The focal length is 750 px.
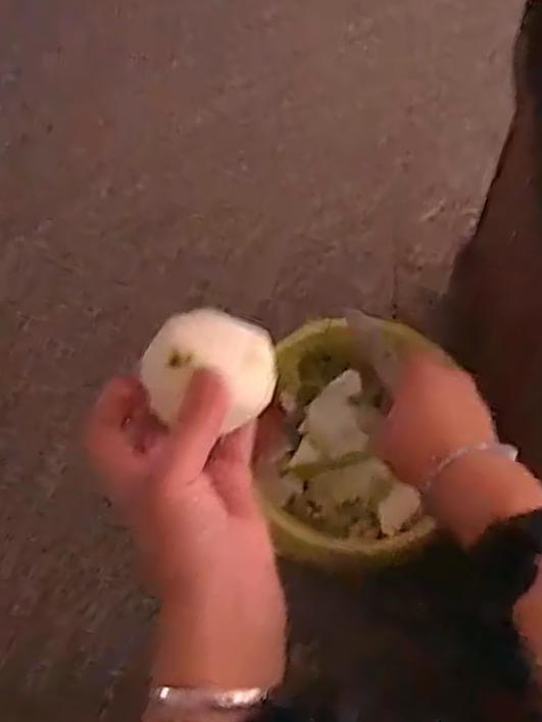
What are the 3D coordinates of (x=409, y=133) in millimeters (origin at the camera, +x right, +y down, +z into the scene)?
(232, -364, 1208)

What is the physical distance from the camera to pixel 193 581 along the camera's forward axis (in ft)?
1.125

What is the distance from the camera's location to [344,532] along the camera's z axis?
2.314 feet

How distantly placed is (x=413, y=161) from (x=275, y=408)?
2.016 ft

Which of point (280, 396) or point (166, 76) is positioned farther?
point (166, 76)

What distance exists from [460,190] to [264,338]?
0.861 meters

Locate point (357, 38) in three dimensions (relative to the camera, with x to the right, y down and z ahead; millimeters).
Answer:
(154, -531, 1265)

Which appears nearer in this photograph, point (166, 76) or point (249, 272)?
point (249, 272)

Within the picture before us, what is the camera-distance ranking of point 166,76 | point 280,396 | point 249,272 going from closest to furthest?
point 280,396
point 249,272
point 166,76

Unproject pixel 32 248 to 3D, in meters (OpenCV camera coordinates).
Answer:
(-0.337, -0.161, 1.150)

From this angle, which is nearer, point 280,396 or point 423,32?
point 280,396

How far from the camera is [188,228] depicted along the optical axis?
3.789ft

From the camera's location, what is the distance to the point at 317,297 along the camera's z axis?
106.3 cm

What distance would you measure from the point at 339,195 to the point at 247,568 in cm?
88.8

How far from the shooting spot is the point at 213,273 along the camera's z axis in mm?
1123

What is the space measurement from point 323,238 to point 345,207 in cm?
6.8

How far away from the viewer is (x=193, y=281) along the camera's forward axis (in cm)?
112.2

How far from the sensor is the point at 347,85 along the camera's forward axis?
123.7 cm

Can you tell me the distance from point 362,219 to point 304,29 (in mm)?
385

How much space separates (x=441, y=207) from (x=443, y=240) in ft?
0.248

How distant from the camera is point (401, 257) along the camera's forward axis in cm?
108.6

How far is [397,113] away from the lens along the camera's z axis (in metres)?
1.219

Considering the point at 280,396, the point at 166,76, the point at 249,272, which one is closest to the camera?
the point at 280,396
